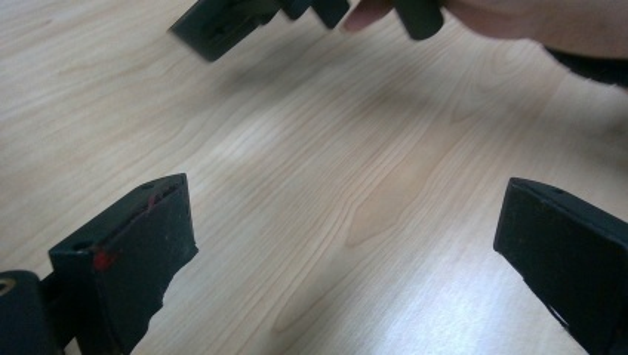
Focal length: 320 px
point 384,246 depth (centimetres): 18.3
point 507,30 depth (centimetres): 18.3
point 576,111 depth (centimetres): 25.8
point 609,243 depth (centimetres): 6.1
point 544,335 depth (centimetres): 16.7
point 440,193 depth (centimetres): 20.5
